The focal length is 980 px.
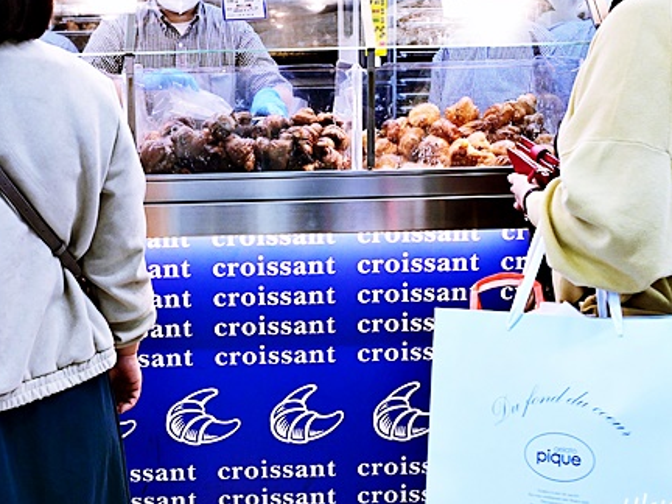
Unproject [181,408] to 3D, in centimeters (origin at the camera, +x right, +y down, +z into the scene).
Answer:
(-41, 41, 261)

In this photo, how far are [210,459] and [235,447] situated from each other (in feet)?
0.25

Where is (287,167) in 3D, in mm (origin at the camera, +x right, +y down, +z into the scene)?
(-136, -234, 2696)

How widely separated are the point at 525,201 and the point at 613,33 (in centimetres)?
37

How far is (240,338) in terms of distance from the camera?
2582 millimetres

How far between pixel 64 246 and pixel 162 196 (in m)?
0.89

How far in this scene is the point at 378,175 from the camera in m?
2.54

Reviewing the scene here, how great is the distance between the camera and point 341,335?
2.62 metres

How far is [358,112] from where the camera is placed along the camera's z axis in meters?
2.90

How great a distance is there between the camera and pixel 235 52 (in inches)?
116

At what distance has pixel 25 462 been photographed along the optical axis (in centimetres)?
165

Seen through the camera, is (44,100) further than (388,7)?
No

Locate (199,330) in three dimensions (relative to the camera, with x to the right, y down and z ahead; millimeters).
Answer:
(-356, 204, 2561)

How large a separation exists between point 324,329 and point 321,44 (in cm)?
93

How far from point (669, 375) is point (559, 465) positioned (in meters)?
0.23

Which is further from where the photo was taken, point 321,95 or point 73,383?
point 321,95

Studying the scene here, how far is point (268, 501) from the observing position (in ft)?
8.89

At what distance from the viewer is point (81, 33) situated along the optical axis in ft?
10.3

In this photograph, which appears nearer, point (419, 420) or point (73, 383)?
point (73, 383)

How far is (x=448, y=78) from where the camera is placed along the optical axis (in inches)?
120

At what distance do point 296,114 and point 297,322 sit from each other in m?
0.65
